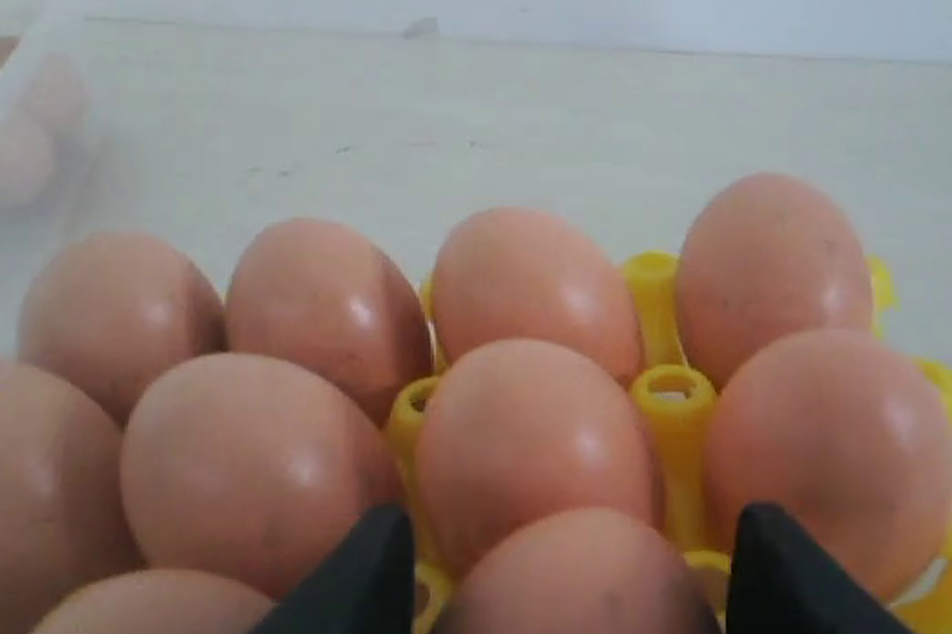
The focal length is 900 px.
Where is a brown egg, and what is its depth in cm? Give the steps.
Location: (772, 265)
Edge pixels: (677, 304), (854, 234)
Apparent size = sqrt((854 - 677)^2 + (304 - 234)^2) = 190 px
Real size ≈ 3.8 cm
Depth = focal length * real size / apparent size = 900 * 3.8 / 190 = 18.0 cm
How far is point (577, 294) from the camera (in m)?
0.17
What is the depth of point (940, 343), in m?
0.26
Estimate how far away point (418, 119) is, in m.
0.39
